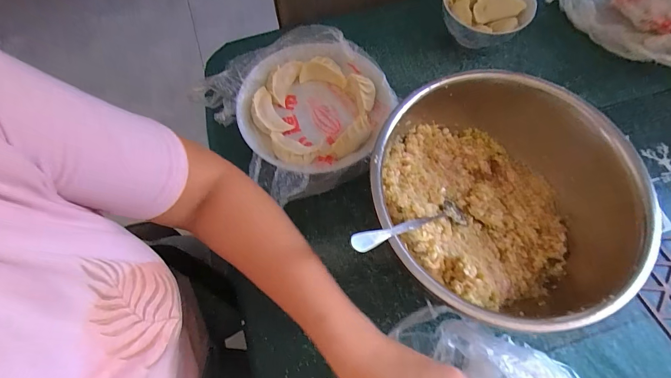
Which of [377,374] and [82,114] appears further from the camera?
[377,374]

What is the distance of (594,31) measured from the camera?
0.54m

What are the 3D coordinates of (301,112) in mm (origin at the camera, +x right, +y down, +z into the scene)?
(-46, -103, 472)

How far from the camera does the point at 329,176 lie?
409mm

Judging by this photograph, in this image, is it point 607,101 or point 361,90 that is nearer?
point 361,90

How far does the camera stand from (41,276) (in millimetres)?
192

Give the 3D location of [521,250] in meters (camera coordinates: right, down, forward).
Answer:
(0.204, 0.068, 0.386)

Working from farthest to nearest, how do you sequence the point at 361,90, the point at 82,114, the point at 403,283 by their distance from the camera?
the point at 361,90 → the point at 403,283 → the point at 82,114

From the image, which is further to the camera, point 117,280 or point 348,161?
point 348,161

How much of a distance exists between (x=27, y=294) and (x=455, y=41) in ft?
1.77

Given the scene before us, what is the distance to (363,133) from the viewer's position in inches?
17.33

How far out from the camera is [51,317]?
19.7 centimetres

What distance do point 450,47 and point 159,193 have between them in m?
0.45

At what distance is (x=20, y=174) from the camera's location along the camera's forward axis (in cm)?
19.1

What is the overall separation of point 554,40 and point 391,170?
15.31 inches

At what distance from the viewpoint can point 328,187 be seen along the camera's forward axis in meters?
0.41

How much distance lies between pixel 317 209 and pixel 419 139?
0.476 ft

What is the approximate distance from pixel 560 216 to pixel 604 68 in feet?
0.93

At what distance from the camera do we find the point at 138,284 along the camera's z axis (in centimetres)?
25.1

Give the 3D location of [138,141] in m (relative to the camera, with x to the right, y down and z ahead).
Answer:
(-0.140, -0.034, 0.248)

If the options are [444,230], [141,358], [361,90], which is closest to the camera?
[141,358]

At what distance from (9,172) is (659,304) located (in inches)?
22.99

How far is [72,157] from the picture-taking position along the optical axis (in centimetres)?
21.6
